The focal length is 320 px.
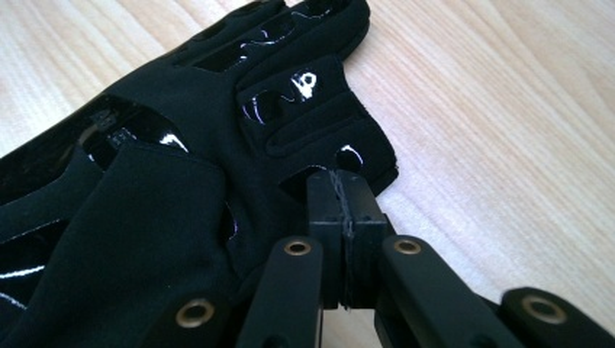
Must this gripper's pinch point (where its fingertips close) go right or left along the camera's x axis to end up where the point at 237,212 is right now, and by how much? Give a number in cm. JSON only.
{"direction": "left", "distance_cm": 2.8}

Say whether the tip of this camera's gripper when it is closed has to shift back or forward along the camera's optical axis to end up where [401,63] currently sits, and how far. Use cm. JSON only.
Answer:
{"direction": "forward", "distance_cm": 2.7}

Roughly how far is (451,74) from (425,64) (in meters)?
0.012

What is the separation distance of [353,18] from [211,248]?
109 mm

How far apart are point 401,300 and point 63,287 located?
7.9 cm

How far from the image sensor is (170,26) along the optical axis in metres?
0.138

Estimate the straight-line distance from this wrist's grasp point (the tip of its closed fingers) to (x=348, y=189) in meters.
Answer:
0.027

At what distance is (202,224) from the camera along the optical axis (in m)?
0.085

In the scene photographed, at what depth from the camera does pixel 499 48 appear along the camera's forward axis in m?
0.146

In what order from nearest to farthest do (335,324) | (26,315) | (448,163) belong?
1. (26,315)
2. (335,324)
3. (448,163)

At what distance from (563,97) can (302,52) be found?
4.62 inches

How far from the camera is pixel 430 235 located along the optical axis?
4.58 inches

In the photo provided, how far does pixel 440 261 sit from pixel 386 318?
18 mm

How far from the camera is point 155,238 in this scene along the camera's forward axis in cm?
8.3

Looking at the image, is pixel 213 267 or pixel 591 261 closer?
pixel 213 267

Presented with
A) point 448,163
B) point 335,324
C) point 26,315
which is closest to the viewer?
point 26,315

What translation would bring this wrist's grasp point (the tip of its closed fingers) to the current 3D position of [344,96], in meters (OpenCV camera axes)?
(0.005, -0.036, 0.008)

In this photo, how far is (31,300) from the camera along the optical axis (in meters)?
0.076

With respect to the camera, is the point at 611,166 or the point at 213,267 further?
the point at 611,166

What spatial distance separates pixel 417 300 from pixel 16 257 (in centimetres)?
9.6

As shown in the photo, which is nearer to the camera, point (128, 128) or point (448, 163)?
point (128, 128)

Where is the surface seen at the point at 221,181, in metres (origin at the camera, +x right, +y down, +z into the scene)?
(-0.023, 0.002, 0.086)

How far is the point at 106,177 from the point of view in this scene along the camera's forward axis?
8.2 cm

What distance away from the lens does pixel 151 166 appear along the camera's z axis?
84mm

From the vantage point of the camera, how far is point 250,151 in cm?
10.7

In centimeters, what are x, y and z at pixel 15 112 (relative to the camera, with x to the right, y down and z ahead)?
(-11.2, -2.4, 12.0)

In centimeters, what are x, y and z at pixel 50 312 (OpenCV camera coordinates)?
(-6.2, 3.4, 7.6)
